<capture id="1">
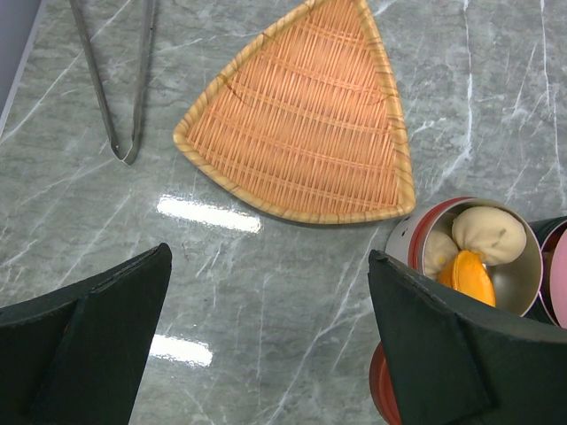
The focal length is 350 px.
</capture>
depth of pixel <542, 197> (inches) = 15.2
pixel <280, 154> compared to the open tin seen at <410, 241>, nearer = open tin seen at <410, 241>
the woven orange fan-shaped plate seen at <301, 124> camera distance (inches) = 13.9
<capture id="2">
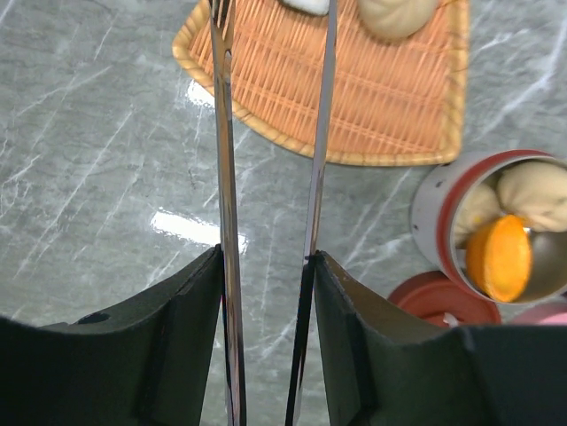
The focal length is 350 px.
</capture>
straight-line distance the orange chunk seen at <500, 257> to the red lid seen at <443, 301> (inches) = 3.2
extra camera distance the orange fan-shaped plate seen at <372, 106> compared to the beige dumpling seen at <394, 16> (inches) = 1.6
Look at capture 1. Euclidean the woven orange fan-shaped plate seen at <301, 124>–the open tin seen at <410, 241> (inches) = 6.1
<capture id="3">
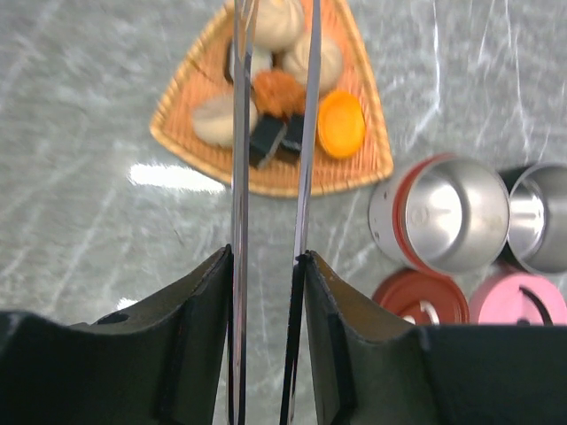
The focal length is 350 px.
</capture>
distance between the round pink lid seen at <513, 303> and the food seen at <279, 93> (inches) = 13.9
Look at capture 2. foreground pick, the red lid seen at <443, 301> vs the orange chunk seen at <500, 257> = orange chunk
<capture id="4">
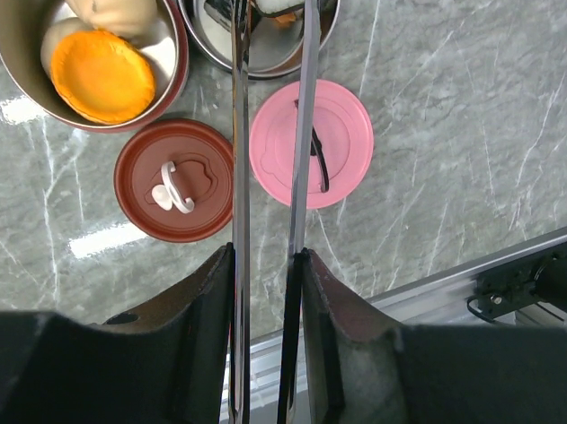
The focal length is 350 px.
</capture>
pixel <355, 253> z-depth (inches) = 15.6
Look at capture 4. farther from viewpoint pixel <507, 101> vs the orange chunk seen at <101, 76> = pixel <507, 101>
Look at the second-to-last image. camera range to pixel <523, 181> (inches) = 15.5
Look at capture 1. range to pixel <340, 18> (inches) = 13.2
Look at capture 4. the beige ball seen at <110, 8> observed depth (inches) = 8.6
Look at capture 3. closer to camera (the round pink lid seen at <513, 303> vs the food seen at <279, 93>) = food
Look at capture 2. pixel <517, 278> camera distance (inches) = 10.2
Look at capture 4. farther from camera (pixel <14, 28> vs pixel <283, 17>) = pixel <283, 17>
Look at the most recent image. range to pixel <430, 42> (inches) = 13.6
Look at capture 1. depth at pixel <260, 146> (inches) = 13.5
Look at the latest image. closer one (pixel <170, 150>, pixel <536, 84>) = pixel <170, 150>
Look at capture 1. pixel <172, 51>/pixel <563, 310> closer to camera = pixel <563, 310>
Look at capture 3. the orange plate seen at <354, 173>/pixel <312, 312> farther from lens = orange plate seen at <354, 173>
